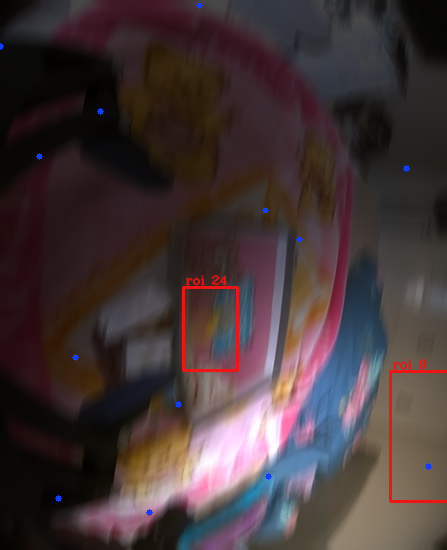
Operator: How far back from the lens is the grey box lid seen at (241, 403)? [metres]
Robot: 0.355m
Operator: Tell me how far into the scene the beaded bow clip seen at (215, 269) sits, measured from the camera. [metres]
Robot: 0.274m
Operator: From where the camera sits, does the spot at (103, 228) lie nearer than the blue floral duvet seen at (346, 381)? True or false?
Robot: true
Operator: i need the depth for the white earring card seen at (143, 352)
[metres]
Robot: 0.218m
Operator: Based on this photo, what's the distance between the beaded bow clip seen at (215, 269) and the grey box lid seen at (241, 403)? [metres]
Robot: 0.254m
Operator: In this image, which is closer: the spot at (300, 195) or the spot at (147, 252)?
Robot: the spot at (147, 252)
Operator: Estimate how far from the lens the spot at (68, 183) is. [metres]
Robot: 0.155m
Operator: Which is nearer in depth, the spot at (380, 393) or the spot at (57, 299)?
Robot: the spot at (57, 299)
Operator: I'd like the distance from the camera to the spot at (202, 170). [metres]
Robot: 0.269m
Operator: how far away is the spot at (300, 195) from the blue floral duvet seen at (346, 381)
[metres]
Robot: 0.525m
